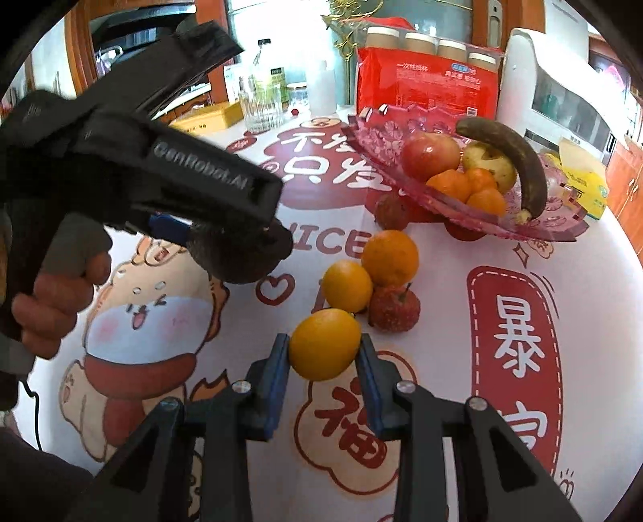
Q1. Where along the depth axis is the spot at (460, 251), counting from the camera?
A1. Looks like 19.3cm.

Q2. What is the true 3D distance from the spot at (472, 317) to the spot at (401, 391)?
A2. The distance is about 11.6cm.

Q3. What's the distance from my viewpoint to the spot at (210, 331)?
A3. About 16.3cm.

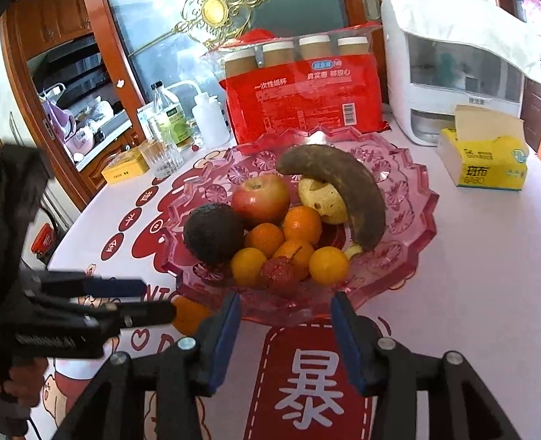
Q4. Where along the depth axis is the spot at (88, 146), counting from the camera?
A4. Looks like 112.7cm.

Q5. What is the true 3D distance from the spot at (386, 162) to the spot at (270, 339)?
A5. The distance is about 22.3cm.

Q6. What's the distance from my viewpoint to the spot at (270, 339)?
A6. About 19.3cm.

